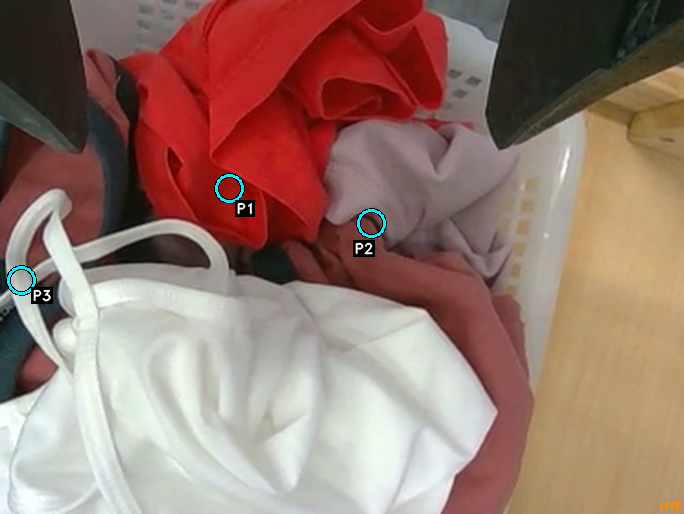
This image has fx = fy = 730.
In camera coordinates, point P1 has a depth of 29.8cm.
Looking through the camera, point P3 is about 25.5cm away.
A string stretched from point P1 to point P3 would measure 9.0cm.
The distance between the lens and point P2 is 31.9cm.
